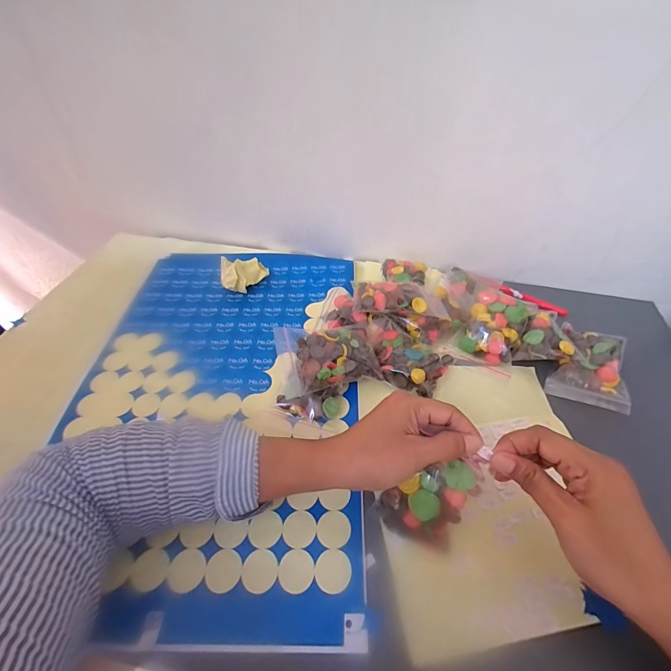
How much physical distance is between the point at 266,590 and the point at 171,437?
13.9 cm

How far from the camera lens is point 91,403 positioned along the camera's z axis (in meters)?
0.369

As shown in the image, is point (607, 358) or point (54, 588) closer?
point (54, 588)

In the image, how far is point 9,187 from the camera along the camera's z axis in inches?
22.26

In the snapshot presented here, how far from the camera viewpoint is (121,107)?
2.030 feet

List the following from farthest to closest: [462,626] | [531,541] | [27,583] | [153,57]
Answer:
[153,57] → [531,541] → [462,626] → [27,583]

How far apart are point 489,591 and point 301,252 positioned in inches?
18.75

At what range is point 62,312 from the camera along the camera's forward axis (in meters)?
0.444

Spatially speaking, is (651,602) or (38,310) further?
(38,310)

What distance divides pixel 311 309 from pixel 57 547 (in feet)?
1.093

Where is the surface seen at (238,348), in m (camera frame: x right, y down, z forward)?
(-0.119, 0.015, 0.421)

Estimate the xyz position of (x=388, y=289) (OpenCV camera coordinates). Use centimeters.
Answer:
(6.3, -5.5, 40.9)

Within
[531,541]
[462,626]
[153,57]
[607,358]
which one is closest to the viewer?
[462,626]

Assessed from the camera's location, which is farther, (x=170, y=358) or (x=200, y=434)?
(x=170, y=358)

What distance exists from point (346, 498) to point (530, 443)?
0.161 m

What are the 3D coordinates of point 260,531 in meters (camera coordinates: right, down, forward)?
(-0.064, 0.166, 0.296)

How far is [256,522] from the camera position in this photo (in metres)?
0.301

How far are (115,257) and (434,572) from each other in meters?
0.566

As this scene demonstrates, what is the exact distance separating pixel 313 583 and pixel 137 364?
29.6 cm

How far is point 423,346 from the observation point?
397 mm

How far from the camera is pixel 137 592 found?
266mm

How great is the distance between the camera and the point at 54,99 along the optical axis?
1.728ft

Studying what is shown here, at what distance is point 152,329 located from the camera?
0.437 meters
